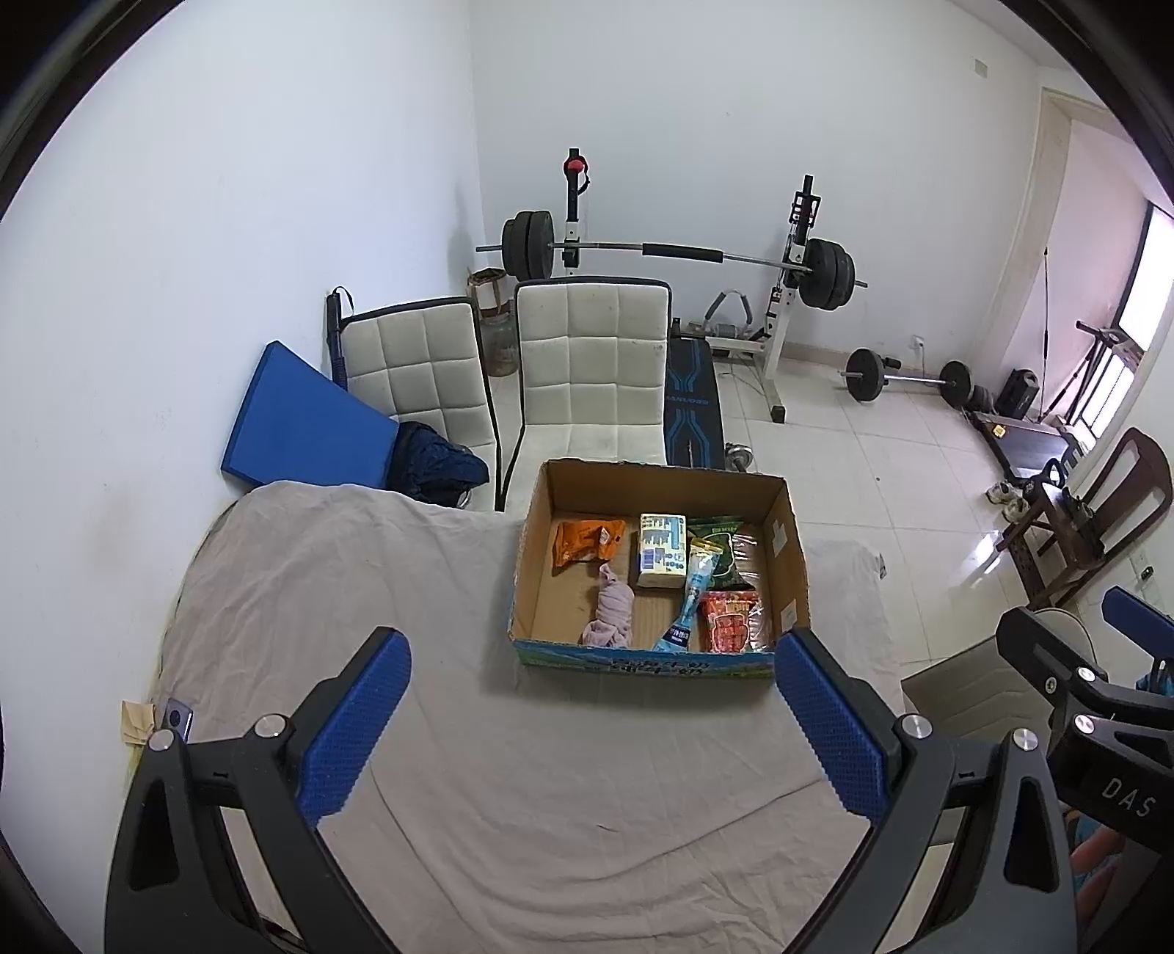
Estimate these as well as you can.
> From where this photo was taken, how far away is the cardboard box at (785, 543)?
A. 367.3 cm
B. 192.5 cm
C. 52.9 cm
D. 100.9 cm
C
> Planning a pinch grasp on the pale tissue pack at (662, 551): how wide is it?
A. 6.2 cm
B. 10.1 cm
A
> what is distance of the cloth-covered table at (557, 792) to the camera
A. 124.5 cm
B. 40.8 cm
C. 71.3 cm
B
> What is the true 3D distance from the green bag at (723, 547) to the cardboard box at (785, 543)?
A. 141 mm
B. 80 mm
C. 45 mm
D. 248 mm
B
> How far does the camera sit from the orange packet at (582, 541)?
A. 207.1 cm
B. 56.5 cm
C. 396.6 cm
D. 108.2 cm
B
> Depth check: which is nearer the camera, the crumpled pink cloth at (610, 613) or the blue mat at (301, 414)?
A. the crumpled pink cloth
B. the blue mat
A
